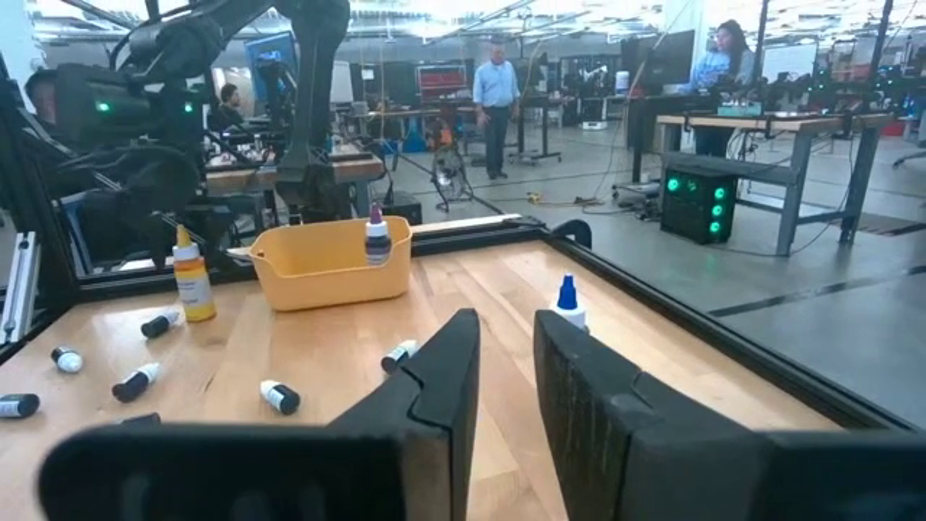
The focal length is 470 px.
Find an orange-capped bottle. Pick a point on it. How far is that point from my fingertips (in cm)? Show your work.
Where the fingertips would meet: at (508, 337), depth ≈ 10.9 cm
Orange-capped bottle: at (191, 274), depth ≈ 55.6 cm
Forward = object depth − fingertip depth = 55.6 − 10.9 = 44.7 cm
Right of the fingertips ≈ -33.5 cm
Down from the fingertips ≈ 0.1 cm
Straight-line distance = √(forward² + right² + down²) = √(44.7² + (-33.5)² + 0.1²) = 55.9 cm
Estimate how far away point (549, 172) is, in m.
4.84
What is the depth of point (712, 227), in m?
3.31
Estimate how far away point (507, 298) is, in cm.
60.2
